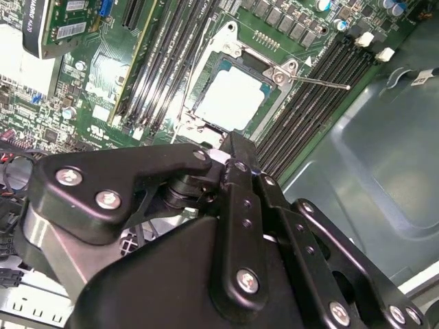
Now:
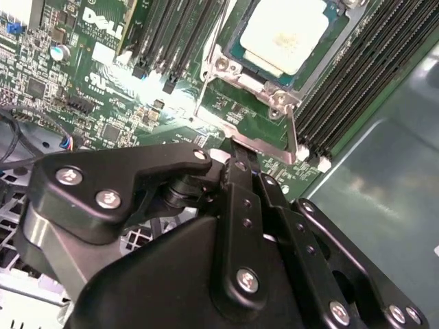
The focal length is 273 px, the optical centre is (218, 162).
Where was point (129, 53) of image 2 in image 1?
[119, 117]
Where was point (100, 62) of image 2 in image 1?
[98, 118]
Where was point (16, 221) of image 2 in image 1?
hidden
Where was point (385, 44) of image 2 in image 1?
[309, 108]
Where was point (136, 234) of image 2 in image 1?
[129, 242]
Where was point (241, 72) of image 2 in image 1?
[204, 126]
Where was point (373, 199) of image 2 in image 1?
hidden
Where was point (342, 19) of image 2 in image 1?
[276, 91]
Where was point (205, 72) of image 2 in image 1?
[177, 126]
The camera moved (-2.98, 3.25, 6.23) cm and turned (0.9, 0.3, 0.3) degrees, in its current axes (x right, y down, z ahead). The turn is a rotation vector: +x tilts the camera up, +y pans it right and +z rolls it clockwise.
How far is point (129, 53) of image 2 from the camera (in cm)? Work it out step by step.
In image 1: (119, 117)
Lens distortion: small
With the camera's turn undone = (119, 117) rotated by (-0.9, -0.3, -0.3) degrees = (117, 122)
Shift in y = 122 - 53 = 69 px
Pixels from centre = 122 - 162 = -40 px
Depth = (focal length * move down - pixels from centre * move ahead) / shift = (273 * 3.25 - (-40) * 6.23) / 69 = (887.25 - (-249.2)) / 69 = 1136.45 / 69 = 16.5 cm
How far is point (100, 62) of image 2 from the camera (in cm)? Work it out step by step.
In image 1: (98, 118)
Lens distortion: small
With the camera's turn undone = (98, 118) rotated by (-0.9, -0.3, -0.3) degrees = (96, 123)
Shift in y = 123 - 62 = 61 px
Pixels from centre = 123 - 162 = -39 px
Depth = (focal length * move down - pixels from centre * move ahead) / shift = (273 * 3.25 - (-39) * 6.23) / 61 = (887.25 - (-242.97)) / 61 = 1130.22 / 61 = 18.5 cm
